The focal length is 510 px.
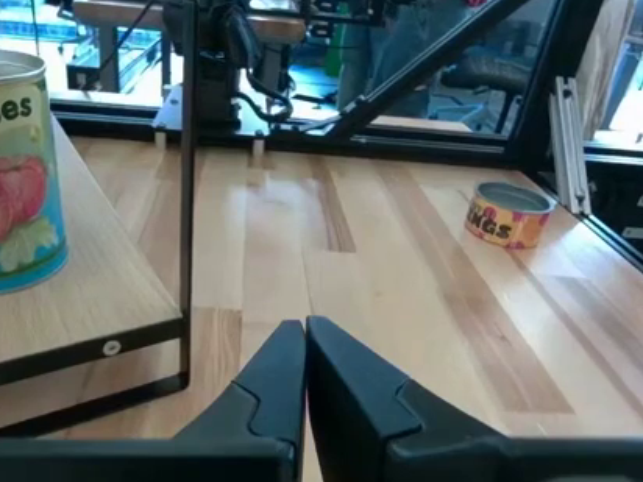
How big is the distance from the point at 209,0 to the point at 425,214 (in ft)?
0.955

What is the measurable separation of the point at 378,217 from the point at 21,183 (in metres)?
0.307

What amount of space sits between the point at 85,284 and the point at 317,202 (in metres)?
0.262

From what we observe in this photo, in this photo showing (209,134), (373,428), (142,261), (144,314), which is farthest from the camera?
(209,134)

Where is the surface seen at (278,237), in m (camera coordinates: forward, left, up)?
(0.397, 0.035, 0.002)

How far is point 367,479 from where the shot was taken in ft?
0.216

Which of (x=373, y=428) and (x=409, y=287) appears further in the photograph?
(x=409, y=287)

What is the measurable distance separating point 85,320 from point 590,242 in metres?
0.425

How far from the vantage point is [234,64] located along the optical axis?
0.516 m

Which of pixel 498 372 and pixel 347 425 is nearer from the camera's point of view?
pixel 347 425

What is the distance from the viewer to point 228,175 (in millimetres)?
489

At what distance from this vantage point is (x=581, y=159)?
0.543 metres

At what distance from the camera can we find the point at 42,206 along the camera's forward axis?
219 millimetres

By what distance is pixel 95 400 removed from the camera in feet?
0.757

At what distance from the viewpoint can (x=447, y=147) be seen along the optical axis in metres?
0.597

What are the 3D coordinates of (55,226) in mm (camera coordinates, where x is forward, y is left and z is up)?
(232, 130, 7)

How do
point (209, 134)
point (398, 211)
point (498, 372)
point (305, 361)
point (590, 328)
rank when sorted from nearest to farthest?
point (305, 361), point (498, 372), point (590, 328), point (398, 211), point (209, 134)

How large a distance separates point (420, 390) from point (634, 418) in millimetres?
270

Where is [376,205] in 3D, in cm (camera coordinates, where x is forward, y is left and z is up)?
(47.6, -4.9, 3.3)

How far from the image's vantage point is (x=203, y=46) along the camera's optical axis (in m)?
0.500

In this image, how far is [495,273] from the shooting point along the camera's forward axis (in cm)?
39.8

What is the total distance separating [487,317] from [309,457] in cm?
17.1

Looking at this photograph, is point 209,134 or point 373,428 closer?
point 373,428
